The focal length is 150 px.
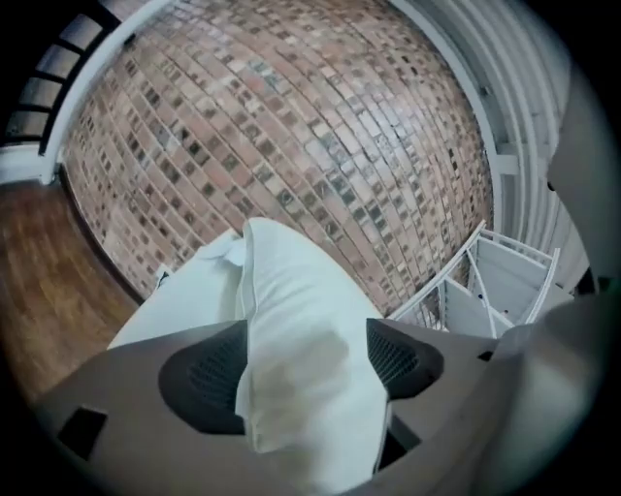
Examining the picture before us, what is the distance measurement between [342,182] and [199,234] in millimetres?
548

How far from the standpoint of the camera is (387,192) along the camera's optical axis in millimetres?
534

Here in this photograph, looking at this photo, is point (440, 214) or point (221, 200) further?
point (440, 214)

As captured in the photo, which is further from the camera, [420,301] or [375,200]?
[420,301]

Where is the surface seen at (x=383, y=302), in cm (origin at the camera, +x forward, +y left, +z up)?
(75.7, -41.7, -32.5)

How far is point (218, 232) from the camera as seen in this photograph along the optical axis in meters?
0.47

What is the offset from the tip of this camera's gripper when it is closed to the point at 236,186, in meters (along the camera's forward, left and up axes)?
(0.322, 0.252, 0.249)

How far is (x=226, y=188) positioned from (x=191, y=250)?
0.27 metres

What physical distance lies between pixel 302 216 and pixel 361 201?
233 mm

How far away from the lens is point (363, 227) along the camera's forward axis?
22.29 inches

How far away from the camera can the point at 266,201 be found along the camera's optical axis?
467mm

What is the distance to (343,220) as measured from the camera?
54.1 cm

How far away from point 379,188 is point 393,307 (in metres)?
0.71

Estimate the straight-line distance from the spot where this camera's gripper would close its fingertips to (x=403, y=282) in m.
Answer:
0.82

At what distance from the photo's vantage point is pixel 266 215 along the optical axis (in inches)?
19.00

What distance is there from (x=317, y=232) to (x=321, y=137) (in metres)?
0.34

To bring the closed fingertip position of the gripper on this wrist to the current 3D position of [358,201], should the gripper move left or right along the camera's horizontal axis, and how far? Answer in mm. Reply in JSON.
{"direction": "right", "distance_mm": 173}

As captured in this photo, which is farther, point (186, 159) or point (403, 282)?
point (403, 282)

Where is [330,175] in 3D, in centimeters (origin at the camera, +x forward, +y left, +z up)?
(47.6, -6.8, 24.4)

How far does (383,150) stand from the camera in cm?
47.4

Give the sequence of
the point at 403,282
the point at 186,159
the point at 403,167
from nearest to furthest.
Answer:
the point at 186,159 → the point at 403,167 → the point at 403,282

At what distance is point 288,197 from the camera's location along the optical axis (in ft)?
1.56

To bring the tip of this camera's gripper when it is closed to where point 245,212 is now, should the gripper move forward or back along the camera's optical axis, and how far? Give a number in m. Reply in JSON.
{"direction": "forward", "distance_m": 0.355}

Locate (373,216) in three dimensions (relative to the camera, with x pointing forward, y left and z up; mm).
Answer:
(558, -251, 119)

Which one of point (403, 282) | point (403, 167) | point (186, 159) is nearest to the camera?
point (186, 159)

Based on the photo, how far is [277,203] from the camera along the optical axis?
477mm

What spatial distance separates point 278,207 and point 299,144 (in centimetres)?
22.2
